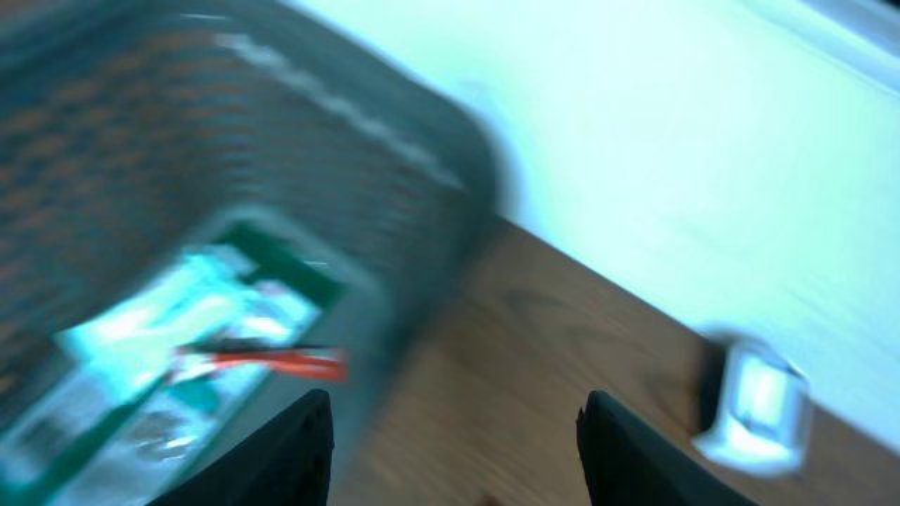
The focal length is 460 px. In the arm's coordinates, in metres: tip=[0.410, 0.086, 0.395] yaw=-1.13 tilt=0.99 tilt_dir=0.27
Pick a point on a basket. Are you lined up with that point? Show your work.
Basket: pixel (352, 183)
Where the gripper would land if it went straight down: (344, 484)
Gap right in the image ≈ -0.031 m
Gap up in the image ≈ 0.232 m
Image right, in the arm's axes = (cos(yaw), sin(yaw)) = (cos(-1.13), sin(-1.13)) = (0.427, -0.904)
Image up, in the arm's axes = (-sin(yaw), cos(yaw)) = (0.904, 0.427)
Move = gap right × image right + gap up × image up = -0.031 × (0.427, -0.904) + 0.232 × (0.904, 0.427) = (0.196, 0.127) m
New position = tip + move = (0.410, 0.086) + (0.196, 0.127) = (0.606, 0.213) m
Distance to move = √(0.196² + 0.127²) = 0.234 m
Lined up (within 0.02 m)? 0.234 ≥ 0.02, so no
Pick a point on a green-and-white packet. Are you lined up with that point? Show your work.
Green-and-white packet: pixel (148, 326)
Where the gripper would land if it went straight down: (344, 484)
Gap right in the image ≈ -0.197 m
Gap up in the image ≈ 0.125 m
Image right, in the arm's axes = (cos(yaw), sin(yaw)) = (cos(-1.13), sin(-1.13)) = (0.427, -0.904)
Image up, in the arm's axes = (-sin(yaw), cos(yaw)) = (0.904, 0.427)
Move = gap right × image right + gap up × image up = -0.197 × (0.427, -0.904) + 0.125 × (0.904, 0.427) = (0.029, 0.231) m
New position = tip + move = (0.410, 0.086) + (0.029, 0.231) = (0.439, 0.317) m
Distance to move = √(0.029² + 0.231²) = 0.233 m
Lined up (within 0.02 m)? 0.233 ≥ 0.02, so no
